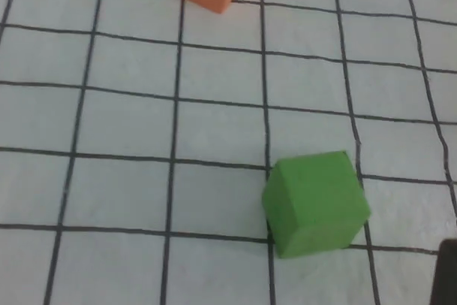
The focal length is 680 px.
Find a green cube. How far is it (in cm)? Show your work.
Location: (315, 203)
Opposite edges: (265, 213), (364, 192)
Apparent size = sqrt((364 - 265)**2 + (213 - 192)**2) = 101 px
Real size ~ 4.7 cm
Distance from the camera = focal length * real size / apparent size = 680 * 4.7 / 101 = 31.6 cm
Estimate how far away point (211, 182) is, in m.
0.33
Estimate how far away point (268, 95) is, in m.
0.37
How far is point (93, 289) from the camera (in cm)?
28.9
